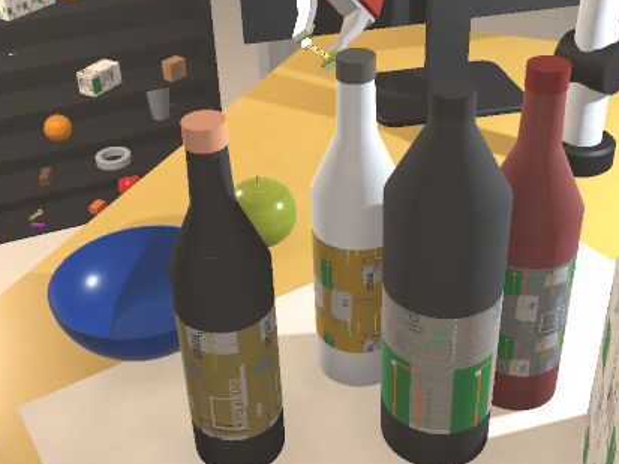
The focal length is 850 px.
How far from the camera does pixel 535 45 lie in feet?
4.557

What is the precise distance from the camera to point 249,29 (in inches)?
44.79

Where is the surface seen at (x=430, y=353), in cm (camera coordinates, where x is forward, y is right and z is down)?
(62.4, 8.7, 8.8)

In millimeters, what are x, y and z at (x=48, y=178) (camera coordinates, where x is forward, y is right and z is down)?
(2583, -809, -164)

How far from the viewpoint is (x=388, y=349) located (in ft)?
2.145

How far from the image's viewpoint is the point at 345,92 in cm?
63.3

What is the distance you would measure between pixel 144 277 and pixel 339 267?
0.893ft

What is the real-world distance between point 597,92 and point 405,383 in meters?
0.513

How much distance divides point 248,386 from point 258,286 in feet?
0.290

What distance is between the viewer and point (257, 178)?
3.004 ft

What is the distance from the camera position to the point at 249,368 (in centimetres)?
63.1

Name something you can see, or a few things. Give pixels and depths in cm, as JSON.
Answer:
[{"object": "bottle", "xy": [538, 243], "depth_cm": 64.2}]

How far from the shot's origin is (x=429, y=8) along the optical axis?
1155 mm

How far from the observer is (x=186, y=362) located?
0.643m
